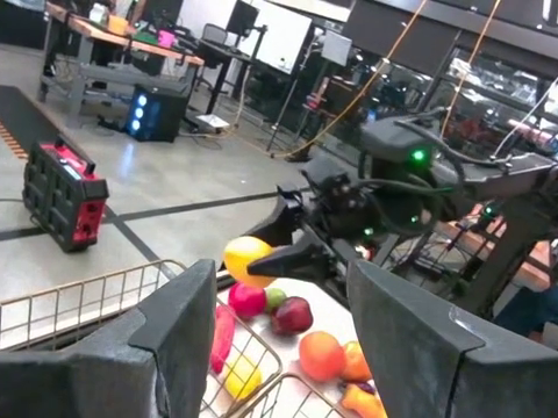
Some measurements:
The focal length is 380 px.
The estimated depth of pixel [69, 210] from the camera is 1.74 m.
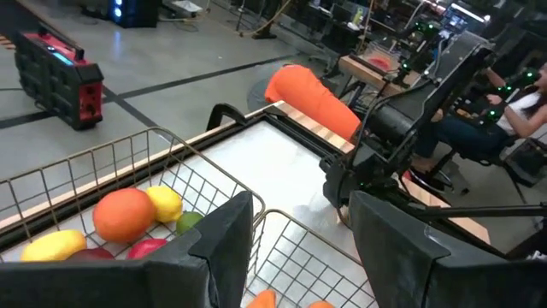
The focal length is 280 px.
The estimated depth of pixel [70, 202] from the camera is 0.40 m.
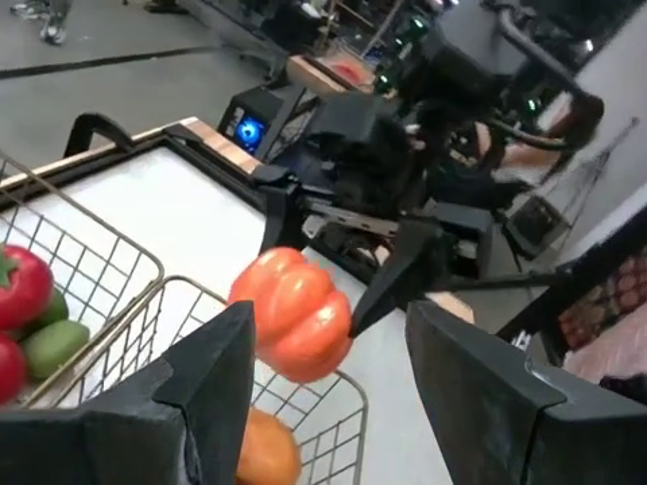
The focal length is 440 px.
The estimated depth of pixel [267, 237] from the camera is 0.32 m.
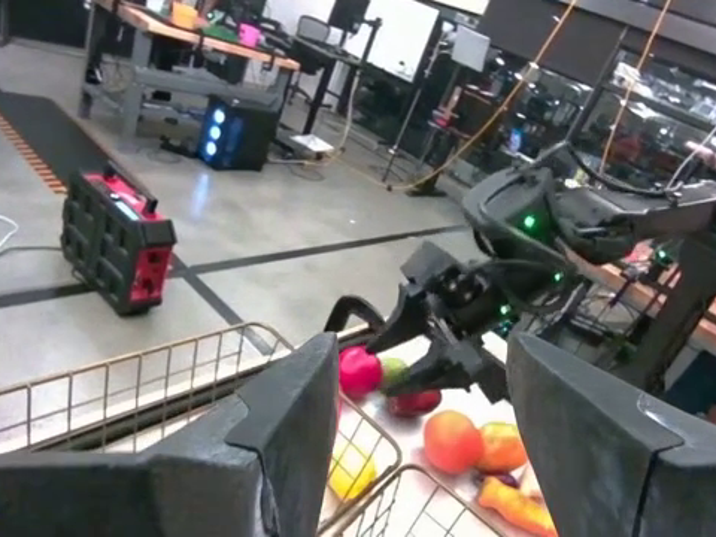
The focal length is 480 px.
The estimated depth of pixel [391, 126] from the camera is 5.29 m.
